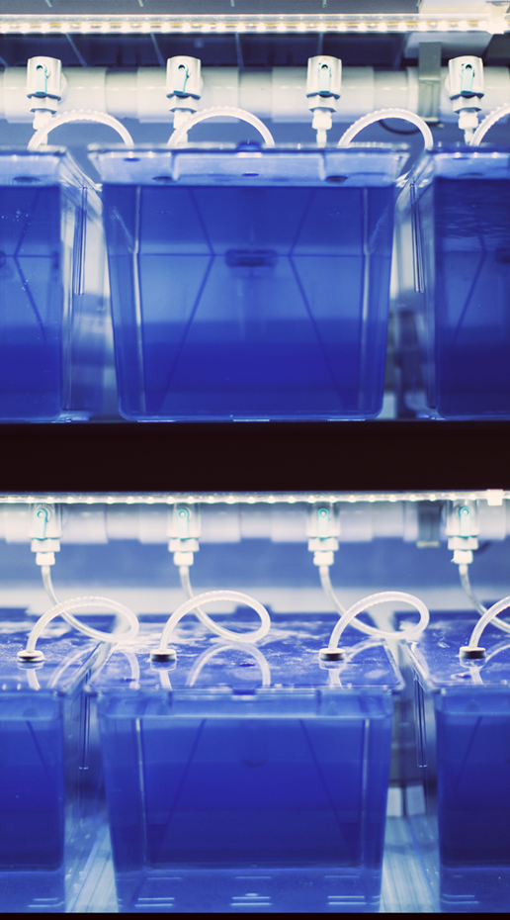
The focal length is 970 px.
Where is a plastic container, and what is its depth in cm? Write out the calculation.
Location: (248, 278)
Edge pixels: (112, 278), (387, 281)
Size in the image = sqrt((387 - 112)^2 + (281 - 278)^2) = 275 px
Real size ≈ 22.0 cm
Depth = focal length * real size / size in the image = 970 * 22.0 / 275 = 77.6 cm
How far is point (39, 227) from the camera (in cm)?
77.5
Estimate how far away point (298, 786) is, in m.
0.79
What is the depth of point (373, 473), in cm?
75.4
